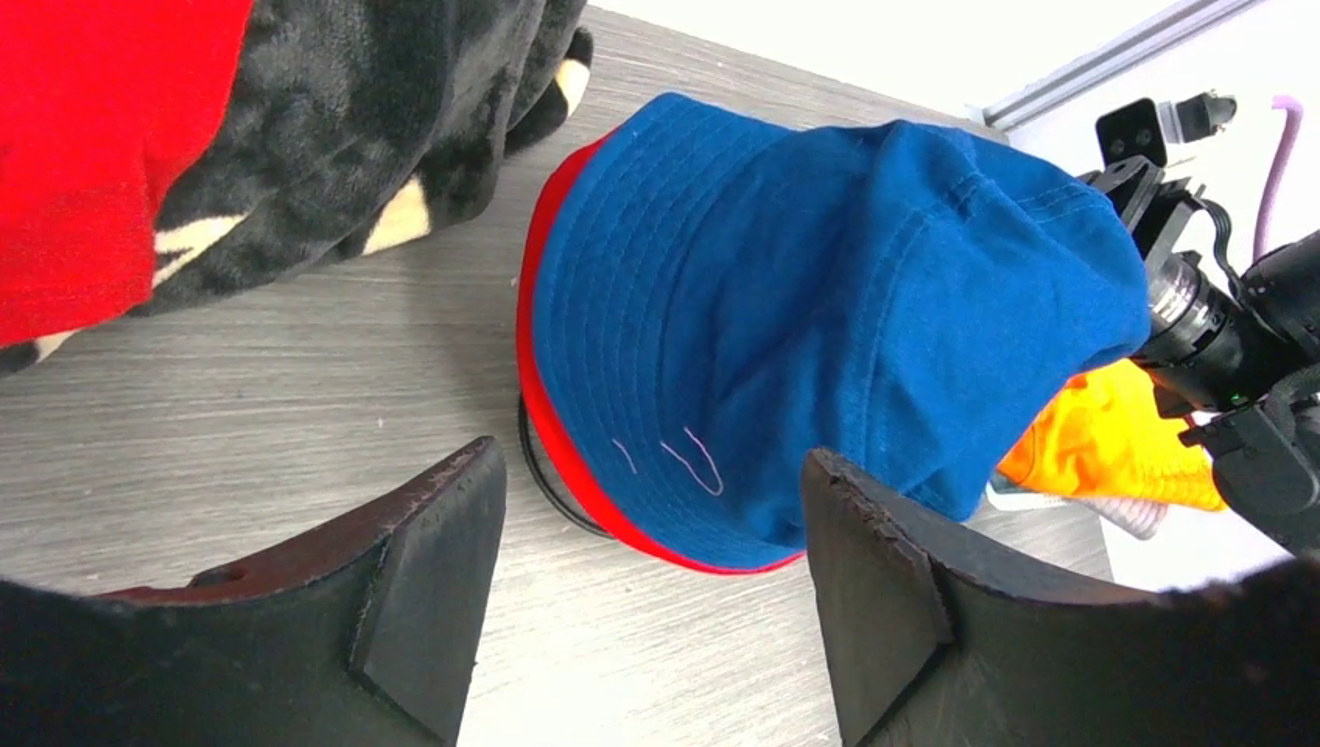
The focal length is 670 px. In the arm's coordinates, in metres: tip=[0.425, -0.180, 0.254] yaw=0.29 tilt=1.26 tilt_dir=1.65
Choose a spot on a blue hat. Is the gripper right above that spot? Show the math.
Blue hat: at (846, 288)
Where the gripper would land: (404, 539)
Offset right in the image ≈ 0.065 m
Offset up in the image ≈ 0.057 m
Image right, in the arm's axes = (cos(yaw), sin(yaw)) = (cos(0.29), sin(0.29)) = (0.958, 0.286)
Image up, in the arm's axes = (-sin(yaw), cos(yaw)) = (-0.286, 0.958)
Move = offset right · image right + offset up · image up = 0.065 · (0.958, 0.286) + 0.057 · (-0.286, 0.958) = (0.046, 0.073) m
Goal = tip + move = (0.425, -0.180) + (0.046, 0.073) = (0.471, -0.107) m
Length of the move = √(0.046² + 0.073²) = 0.086 m
Lined up (within 0.02 m)? 0.086 ≥ 0.02, so no
